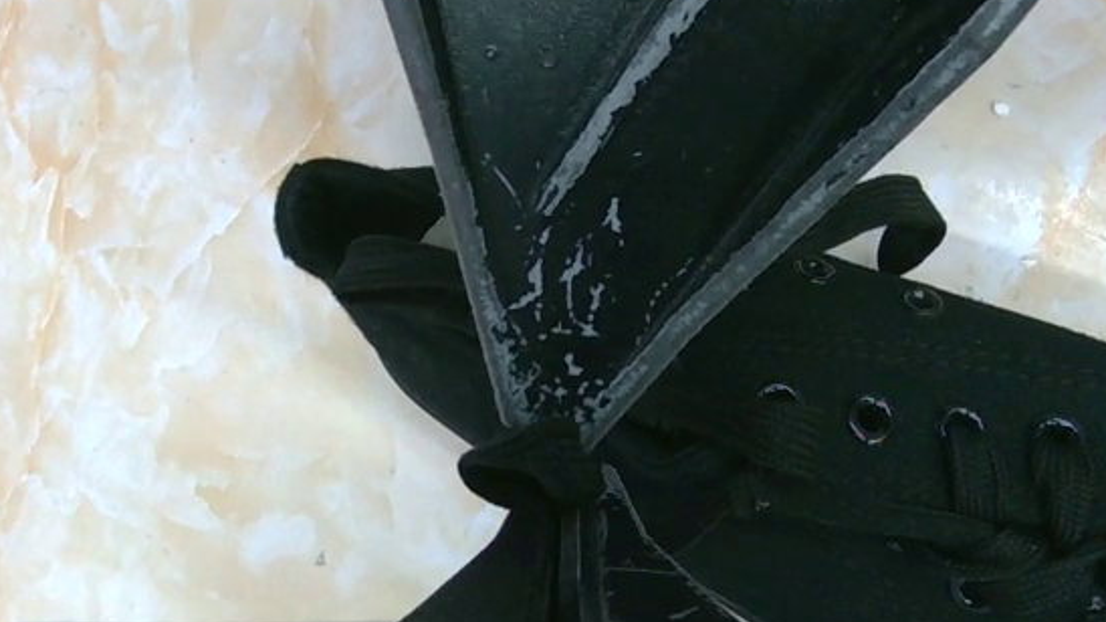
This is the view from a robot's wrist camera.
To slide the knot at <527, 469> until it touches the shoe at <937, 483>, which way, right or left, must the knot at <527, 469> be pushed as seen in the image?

right

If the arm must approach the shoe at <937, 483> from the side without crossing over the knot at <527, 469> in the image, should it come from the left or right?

right

